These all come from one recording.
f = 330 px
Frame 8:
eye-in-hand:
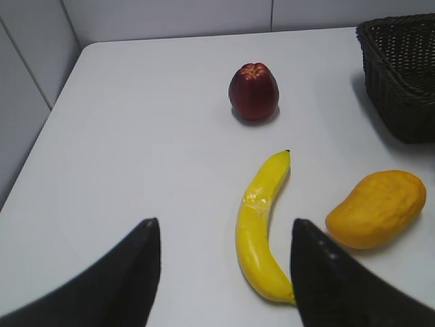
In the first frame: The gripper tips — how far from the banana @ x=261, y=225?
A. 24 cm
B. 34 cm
A
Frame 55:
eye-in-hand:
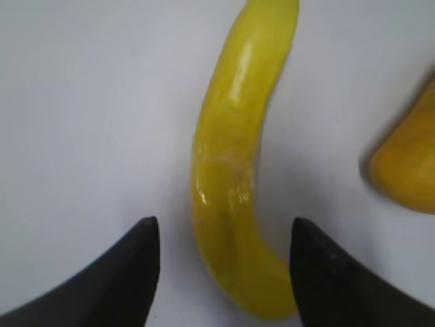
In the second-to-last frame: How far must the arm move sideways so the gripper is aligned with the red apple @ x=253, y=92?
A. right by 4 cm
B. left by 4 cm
A
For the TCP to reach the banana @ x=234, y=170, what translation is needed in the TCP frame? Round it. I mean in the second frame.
right by 1 cm, up by 1 cm and forward by 5 cm
